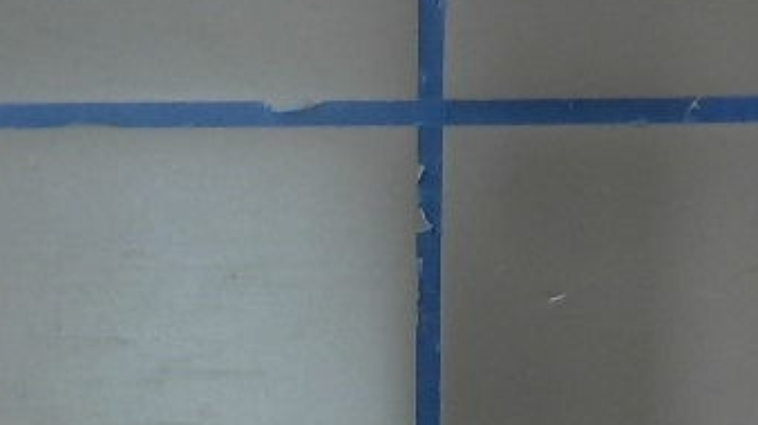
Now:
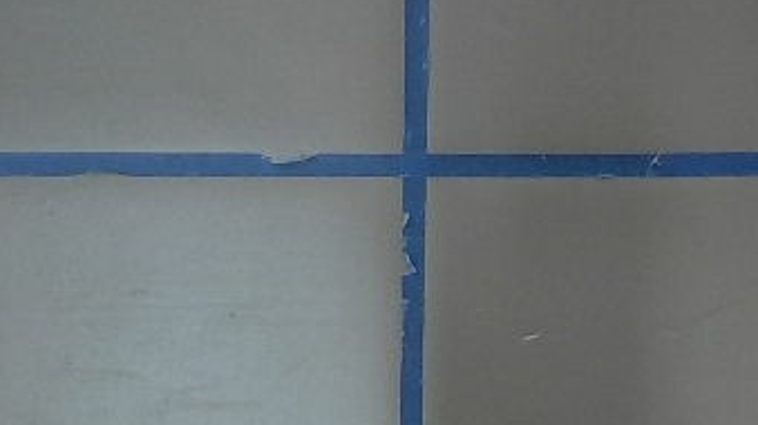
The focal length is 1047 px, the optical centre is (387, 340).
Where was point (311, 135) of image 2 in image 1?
[317, 80]
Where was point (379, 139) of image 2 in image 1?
[390, 85]
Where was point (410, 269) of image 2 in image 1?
[425, 226]
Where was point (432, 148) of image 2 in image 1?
[448, 94]
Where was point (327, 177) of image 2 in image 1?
[334, 126]
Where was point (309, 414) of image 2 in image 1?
[317, 384]
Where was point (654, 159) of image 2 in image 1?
[691, 103]
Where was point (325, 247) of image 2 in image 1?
[332, 202]
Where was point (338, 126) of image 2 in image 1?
[346, 70]
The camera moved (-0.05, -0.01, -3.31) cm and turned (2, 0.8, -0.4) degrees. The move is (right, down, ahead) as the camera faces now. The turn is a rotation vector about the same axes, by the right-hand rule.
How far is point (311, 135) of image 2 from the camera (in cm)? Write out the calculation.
In image 1: (317, 80)
Lens distortion: small
Without the rotation = (317, 80) rotated by (-2, -0.8, 0.4) degrees = (305, 118)
Disparity in y = 118 − 135 = -17 px
Pixels from centre = 118 − 340 = -222 px
Depth = (focal length × move down − pixels from centre × move ahead) / disparity = (1047 × (-0.01) − (-222) × (-3.31)) / (-17) = (-10.47 − 734.82) / (-17) = -745.29 / (-17) = 43.8 cm
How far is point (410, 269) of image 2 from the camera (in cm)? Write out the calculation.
In image 1: (425, 226)
Lens distortion: small
Without the rotation = (425, 226) rotated by (-2, -0.8, 0.4) degrees = (411, 263)
Disparity in y = 263 − 269 = -6 px, too small to triangulate
Depth ≈ 44.3 cm
